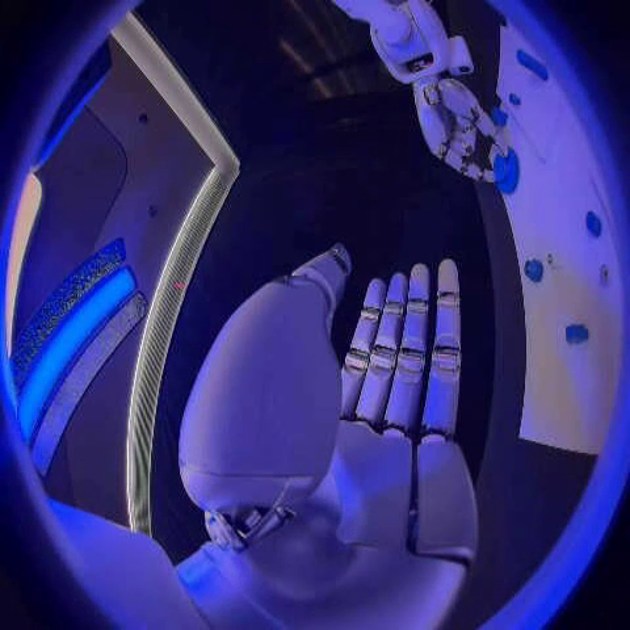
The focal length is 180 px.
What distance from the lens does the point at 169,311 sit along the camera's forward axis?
1158mm
